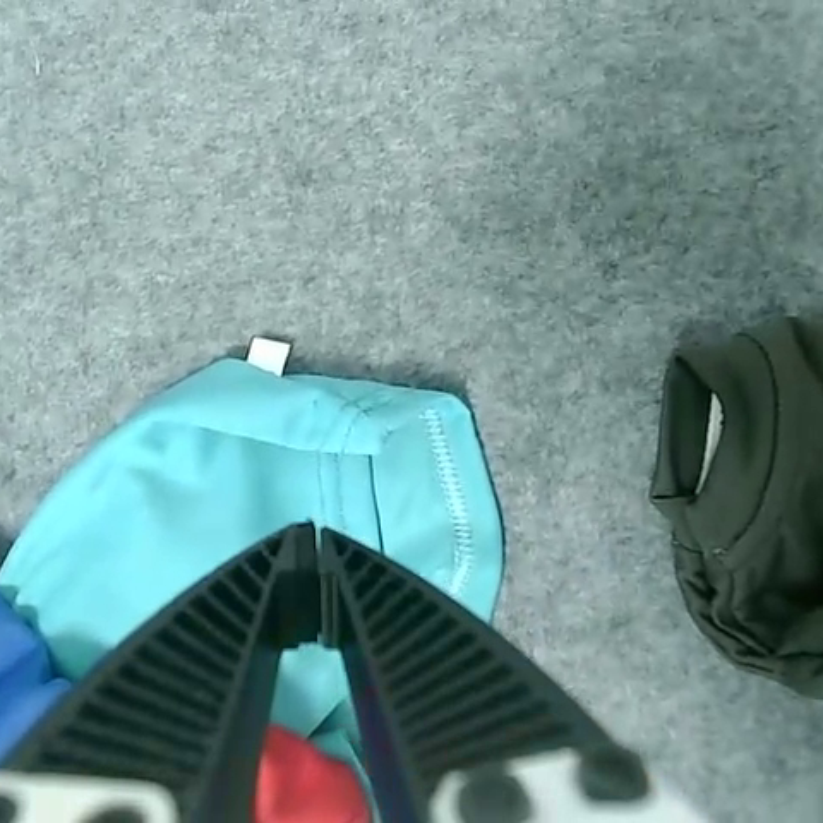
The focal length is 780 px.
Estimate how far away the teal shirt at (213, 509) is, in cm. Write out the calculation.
Real size ≈ 15.4 cm
Edge pixels: (18, 538), (486, 470)
Size in pixels = √((486 - 18)² + (538 - 470)²) = 473 px
Distance = focal length × real size / size in pixels = 780 × 15.4 / 473 = 25.4 cm
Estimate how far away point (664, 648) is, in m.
0.246
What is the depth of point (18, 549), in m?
0.258
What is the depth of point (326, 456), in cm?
24.2
